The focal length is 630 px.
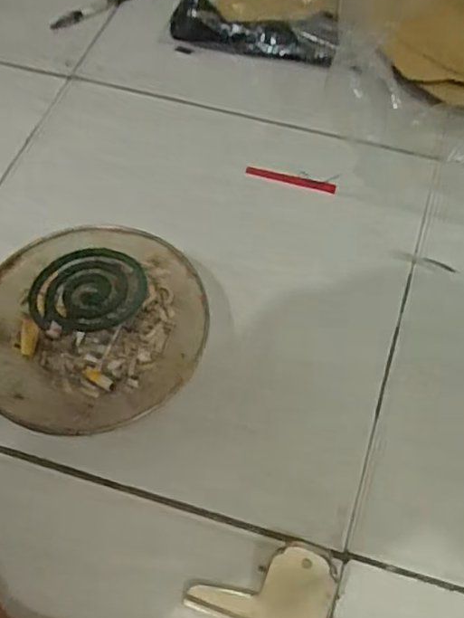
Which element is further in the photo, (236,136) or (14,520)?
(236,136)

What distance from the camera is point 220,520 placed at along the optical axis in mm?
454

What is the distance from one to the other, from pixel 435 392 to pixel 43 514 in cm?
31.4

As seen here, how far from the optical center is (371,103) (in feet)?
2.110

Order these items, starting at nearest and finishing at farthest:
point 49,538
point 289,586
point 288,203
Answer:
point 289,586 → point 49,538 → point 288,203

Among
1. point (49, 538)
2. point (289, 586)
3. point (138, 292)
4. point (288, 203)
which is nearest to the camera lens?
point (289, 586)

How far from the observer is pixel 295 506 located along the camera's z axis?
17.94 inches

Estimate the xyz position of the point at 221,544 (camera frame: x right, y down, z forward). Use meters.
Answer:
(-0.008, 0.170, 0.444)

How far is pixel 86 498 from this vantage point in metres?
0.465

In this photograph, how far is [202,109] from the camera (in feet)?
2.201

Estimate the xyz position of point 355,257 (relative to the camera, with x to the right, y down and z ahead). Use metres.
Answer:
(0.112, -0.046, 0.567)

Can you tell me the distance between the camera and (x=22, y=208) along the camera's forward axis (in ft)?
2.011

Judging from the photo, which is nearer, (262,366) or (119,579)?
(119,579)

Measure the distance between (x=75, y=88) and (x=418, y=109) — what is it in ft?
1.174

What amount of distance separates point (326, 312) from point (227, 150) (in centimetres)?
21.6

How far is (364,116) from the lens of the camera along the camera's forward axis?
64.6 cm

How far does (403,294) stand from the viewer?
54.4cm

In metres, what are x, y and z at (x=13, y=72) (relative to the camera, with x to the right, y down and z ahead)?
(-0.232, -0.250, 0.707)

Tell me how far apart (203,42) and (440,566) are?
1.890 feet

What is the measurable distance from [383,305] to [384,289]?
1.8 cm

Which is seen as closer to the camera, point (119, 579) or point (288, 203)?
point (119, 579)

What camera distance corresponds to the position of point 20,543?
45.0 centimetres

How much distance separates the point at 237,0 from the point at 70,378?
45.5cm
